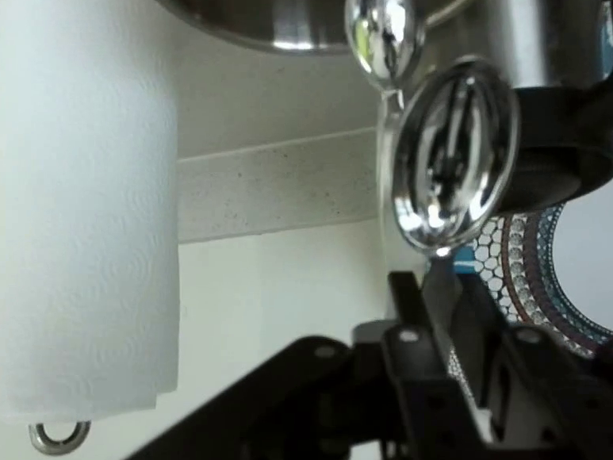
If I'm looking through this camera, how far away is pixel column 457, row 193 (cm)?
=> 16.2 cm.
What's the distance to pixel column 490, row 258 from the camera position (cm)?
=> 52.2 cm.
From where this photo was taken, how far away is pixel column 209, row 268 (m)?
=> 0.706 m.
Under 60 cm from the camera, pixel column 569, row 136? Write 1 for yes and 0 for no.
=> 1
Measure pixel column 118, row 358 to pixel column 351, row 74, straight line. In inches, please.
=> 14.3 in.
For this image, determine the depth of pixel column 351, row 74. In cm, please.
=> 57.2 cm.
